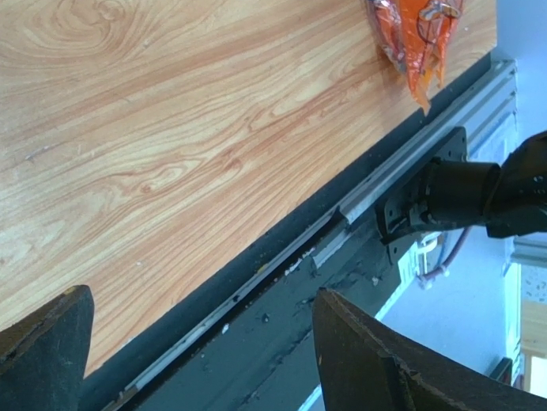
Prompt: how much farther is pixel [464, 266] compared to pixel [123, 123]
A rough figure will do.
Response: Subtracting the depth of pixel [123, 123] from that of pixel [464, 266] gives 43 cm.

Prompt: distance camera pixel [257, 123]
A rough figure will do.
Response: The depth of pixel [257, 123] is 35 cm.

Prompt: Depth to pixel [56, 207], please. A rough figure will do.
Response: The depth at pixel [56, 207] is 24 cm.

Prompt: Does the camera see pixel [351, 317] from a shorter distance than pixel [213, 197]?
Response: Yes.

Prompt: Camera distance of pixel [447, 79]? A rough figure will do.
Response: Pixel [447, 79] is at a depth of 58 cm.

